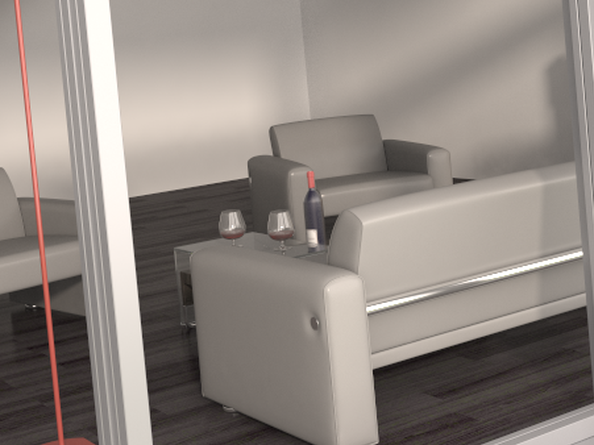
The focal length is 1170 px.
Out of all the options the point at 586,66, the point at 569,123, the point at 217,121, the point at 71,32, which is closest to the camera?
the point at 71,32

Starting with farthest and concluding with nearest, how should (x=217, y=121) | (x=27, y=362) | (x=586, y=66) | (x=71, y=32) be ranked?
(x=217, y=121) → (x=27, y=362) → (x=586, y=66) → (x=71, y=32)

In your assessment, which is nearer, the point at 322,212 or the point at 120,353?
the point at 120,353

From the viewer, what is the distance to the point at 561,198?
3817 millimetres

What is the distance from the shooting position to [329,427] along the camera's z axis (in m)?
3.40

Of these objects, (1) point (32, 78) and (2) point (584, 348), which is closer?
(2) point (584, 348)

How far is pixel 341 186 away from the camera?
20.2ft

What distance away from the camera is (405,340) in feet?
12.0

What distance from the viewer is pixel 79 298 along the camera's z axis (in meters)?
5.47

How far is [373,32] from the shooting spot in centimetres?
965

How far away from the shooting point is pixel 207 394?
13.2ft

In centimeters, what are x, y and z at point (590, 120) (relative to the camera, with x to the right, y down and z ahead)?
(84, -29, 331)

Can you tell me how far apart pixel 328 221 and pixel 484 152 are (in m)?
1.74

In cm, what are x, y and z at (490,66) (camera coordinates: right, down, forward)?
(143, -115, 852)

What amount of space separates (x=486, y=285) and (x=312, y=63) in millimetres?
6995

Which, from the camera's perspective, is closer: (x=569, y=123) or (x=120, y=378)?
(x=120, y=378)

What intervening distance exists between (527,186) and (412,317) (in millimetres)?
558

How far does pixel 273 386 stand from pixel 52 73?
20.5 ft

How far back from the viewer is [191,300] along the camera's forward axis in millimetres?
5168

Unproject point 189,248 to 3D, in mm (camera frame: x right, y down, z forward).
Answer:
(-464, 106, 5115)

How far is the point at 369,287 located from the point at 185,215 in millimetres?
5127

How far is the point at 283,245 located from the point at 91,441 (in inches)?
52.4

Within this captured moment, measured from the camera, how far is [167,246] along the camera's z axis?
7265 mm
